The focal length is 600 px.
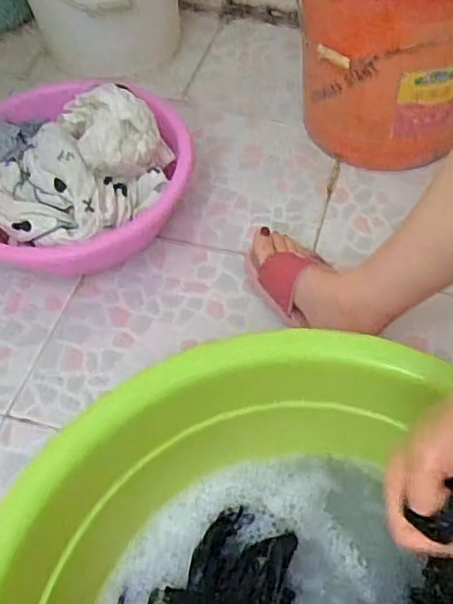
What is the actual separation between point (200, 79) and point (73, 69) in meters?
0.221

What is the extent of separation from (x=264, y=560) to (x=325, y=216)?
472 mm

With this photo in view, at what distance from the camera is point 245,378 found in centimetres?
53.2

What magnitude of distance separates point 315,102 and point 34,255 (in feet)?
1.423

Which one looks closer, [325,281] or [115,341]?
[325,281]

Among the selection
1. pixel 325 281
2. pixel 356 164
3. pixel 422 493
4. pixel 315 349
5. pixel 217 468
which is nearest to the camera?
pixel 422 493

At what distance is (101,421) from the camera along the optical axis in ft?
1.632

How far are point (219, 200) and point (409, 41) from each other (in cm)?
33.5

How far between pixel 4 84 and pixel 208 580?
3.067 feet

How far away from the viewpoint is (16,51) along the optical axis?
1066mm

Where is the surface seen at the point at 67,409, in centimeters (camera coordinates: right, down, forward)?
(-17.8, 12.1, 71.1)

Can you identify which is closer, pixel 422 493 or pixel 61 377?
pixel 422 493

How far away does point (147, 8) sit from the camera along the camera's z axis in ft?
3.141

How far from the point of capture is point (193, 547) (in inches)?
22.50

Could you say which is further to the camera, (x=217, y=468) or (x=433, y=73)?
(x=433, y=73)

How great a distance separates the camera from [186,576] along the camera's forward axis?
560 millimetres

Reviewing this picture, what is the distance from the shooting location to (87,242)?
2.427ft

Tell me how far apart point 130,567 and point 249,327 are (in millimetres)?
304

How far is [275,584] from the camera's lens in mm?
544

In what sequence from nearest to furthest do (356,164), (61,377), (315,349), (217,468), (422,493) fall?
(422,493), (315,349), (217,468), (61,377), (356,164)

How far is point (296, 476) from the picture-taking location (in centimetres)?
60.1

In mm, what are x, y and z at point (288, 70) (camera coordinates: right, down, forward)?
(108, -401, 1010)

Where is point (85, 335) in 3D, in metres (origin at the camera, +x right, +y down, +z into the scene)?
(-0.171, 0.040, 0.764)
